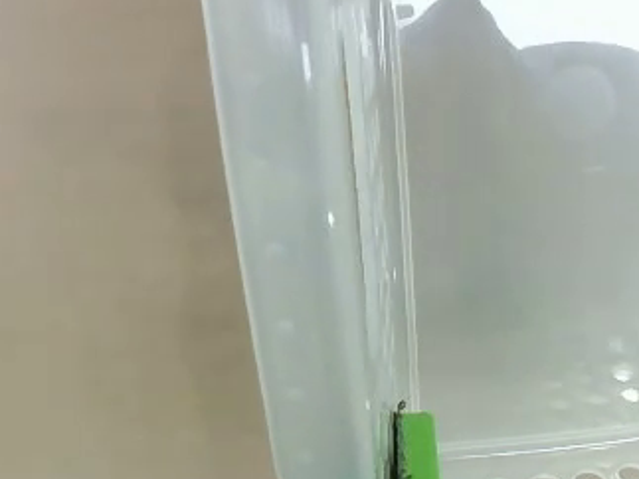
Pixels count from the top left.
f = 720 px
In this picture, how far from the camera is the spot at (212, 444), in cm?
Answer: 20.6
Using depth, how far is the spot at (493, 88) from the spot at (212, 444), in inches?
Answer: 5.1
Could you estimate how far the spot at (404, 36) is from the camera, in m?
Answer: 0.150
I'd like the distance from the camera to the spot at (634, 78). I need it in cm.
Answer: 14.6
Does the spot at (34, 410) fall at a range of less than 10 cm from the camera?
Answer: no
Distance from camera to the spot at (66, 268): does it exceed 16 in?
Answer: no
